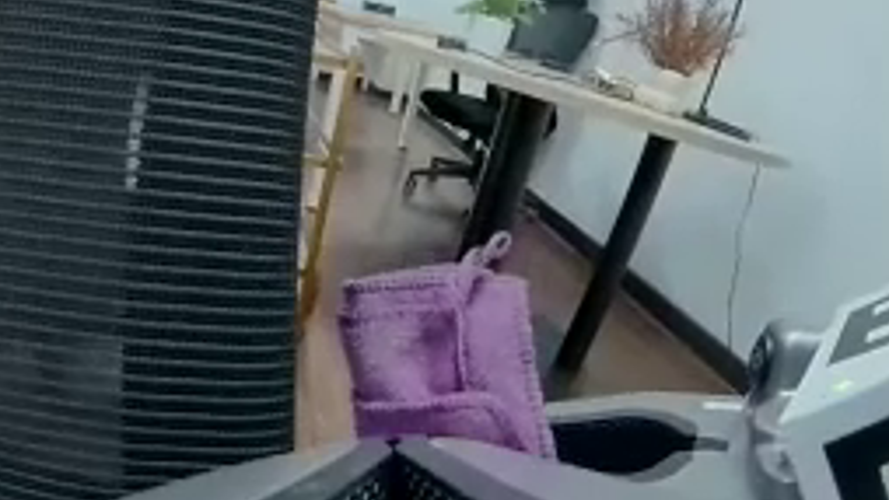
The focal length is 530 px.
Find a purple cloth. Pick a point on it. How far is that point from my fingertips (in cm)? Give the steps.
Where the fingertips would meet: pixel (415, 429), depth ≈ 11.0 cm
Purple cloth: pixel (439, 361), depth ≈ 17.4 cm
Forward = object depth − fingertip depth = 17.4 − 11.0 = 6.4 cm
Right of the fingertips ≈ 1.3 cm
Down from the fingertips ≈ 0.6 cm
Total distance = √(forward² + right² + down²) = √(6.4² + 1.3² + 0.6²) = 6.6 cm
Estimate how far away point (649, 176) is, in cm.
119.0
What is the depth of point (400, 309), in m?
0.18
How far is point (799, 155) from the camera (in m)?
1.33
